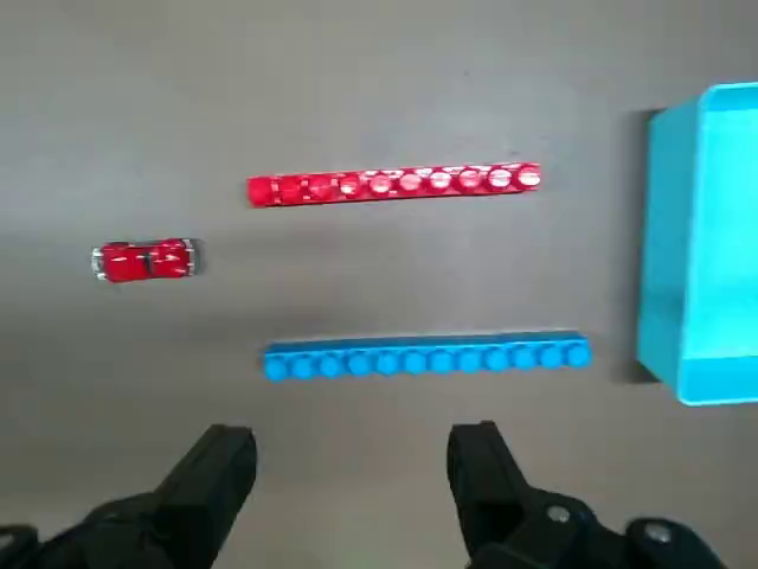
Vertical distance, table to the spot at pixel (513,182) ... 4.6 cm
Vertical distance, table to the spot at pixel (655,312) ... 3.8 cm
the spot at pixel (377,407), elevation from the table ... 0.0 cm
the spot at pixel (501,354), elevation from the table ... 4.8 cm
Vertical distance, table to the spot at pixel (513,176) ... 4.7 cm
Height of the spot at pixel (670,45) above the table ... 0.0 cm
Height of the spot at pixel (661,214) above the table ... 3.8 cm
